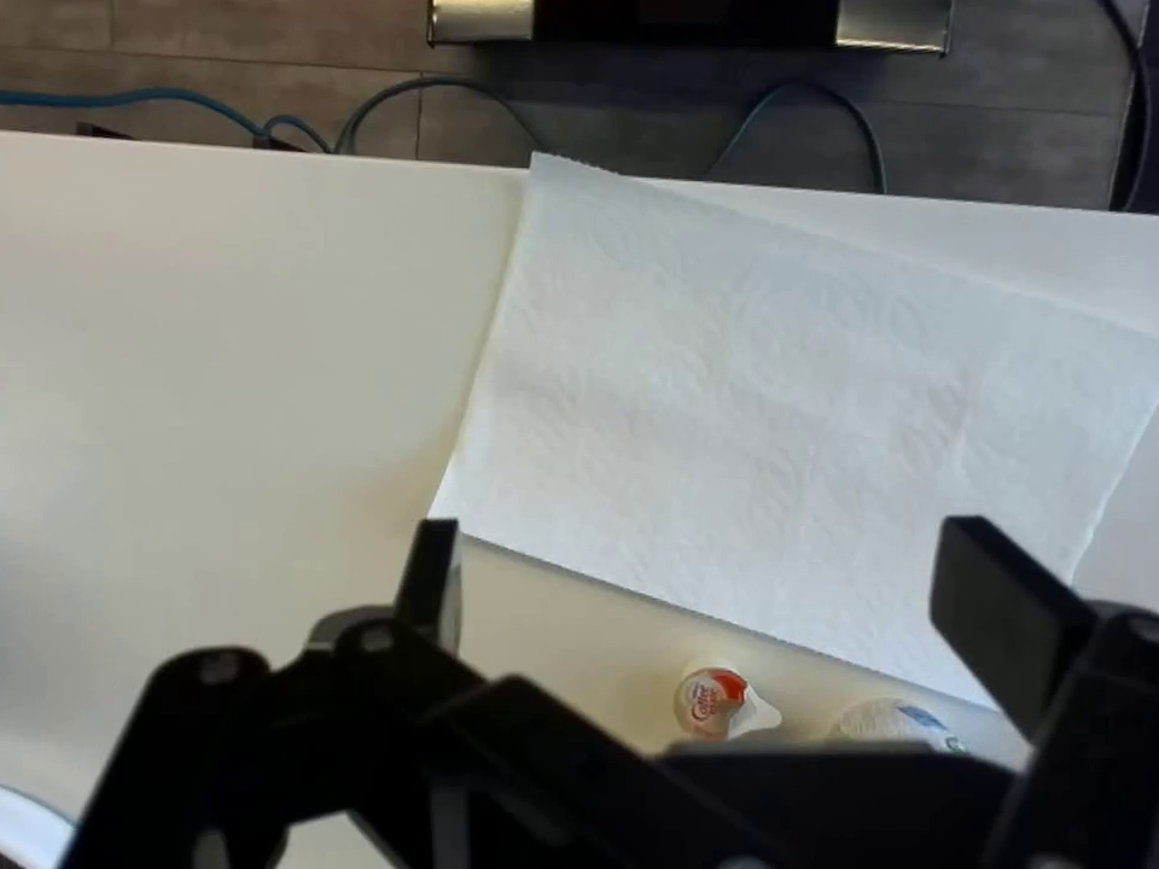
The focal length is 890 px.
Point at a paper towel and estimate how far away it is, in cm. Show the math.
Position in the image: (762, 394)
Endpoints: (491, 334), (1093, 528)
Apparent span = sqrt((1093 - 491)^2 + (528 - 334)^2) = 632 px
Physical span ≈ 27.8 cm
Distance = focal length * physical span / apparent span = 890 * 27.8 / 632 = 39.1 cm
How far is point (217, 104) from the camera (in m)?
1.232
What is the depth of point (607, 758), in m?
0.087
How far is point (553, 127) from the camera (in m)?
1.169
